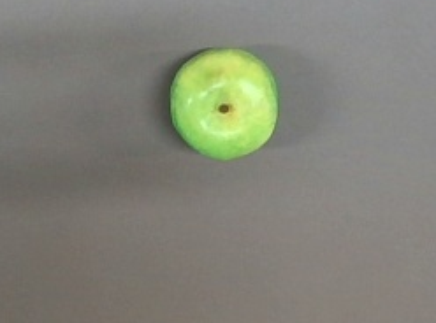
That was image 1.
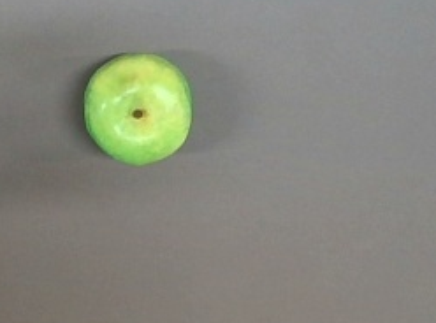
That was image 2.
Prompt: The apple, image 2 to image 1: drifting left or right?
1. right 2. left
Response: 1

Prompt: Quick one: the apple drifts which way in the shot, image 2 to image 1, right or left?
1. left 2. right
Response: 2

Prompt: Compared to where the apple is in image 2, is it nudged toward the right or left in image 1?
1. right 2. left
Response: 1

